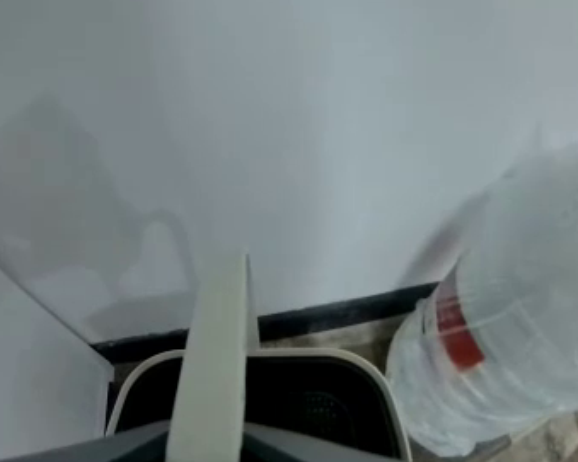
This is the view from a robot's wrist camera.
Looking at this photo, would you say the spot at (415, 259) is nearer to the camera than the handle at (212, 370)?

no

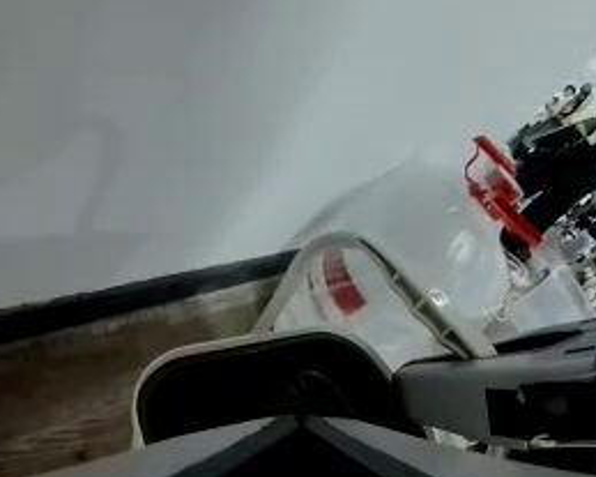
Looking at this photo, would you say the spot at (143, 150) is nearer to the camera than the spot at (268, 185)?

yes

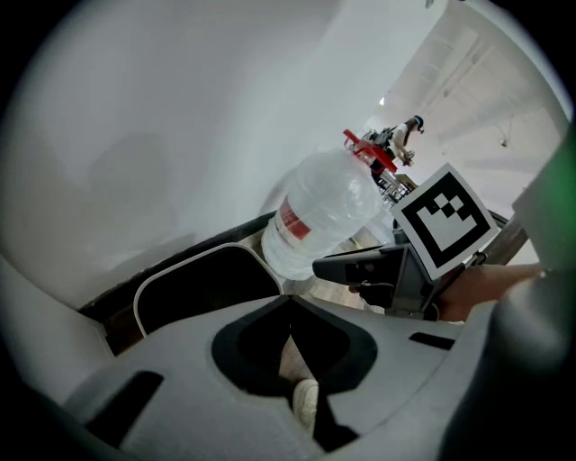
Looking at this photo, would you say the spot at (353, 154) is nearer to the camera than the spot at (226, 175)?

no

